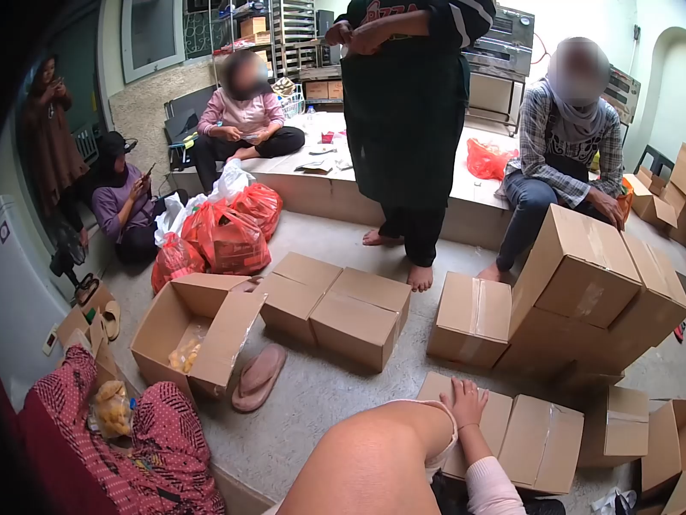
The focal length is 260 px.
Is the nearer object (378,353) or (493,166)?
(378,353)

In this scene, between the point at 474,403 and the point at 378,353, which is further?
the point at 378,353

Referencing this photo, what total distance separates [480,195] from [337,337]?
0.87 meters

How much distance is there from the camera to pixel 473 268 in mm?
1046

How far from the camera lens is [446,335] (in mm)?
693

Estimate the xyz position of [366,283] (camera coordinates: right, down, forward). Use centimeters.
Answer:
(7.4, 8.3, 82.8)

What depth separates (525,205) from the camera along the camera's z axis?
0.67 meters

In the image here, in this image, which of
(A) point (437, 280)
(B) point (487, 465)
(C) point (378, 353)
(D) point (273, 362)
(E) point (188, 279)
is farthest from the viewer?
(A) point (437, 280)

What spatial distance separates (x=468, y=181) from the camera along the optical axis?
115.8 centimetres

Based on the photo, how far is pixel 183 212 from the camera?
1.27 meters

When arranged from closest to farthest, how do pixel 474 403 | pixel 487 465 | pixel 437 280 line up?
pixel 487 465
pixel 474 403
pixel 437 280

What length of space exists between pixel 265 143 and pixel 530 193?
1.55m

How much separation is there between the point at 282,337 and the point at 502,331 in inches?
28.04

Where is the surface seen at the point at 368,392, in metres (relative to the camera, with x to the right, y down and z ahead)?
(0.066, 0.403, 0.715)

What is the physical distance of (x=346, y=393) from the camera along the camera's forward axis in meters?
0.72

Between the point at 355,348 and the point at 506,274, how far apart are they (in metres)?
0.74

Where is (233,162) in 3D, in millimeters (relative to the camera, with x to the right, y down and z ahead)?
(-610, -512, 1286)

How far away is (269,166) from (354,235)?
675mm

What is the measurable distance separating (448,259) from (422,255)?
200 millimetres

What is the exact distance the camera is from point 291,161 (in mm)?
1449

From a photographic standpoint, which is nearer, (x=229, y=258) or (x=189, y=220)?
(x=229, y=258)

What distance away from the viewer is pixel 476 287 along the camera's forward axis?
29.79 inches

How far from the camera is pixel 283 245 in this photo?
132.3 centimetres
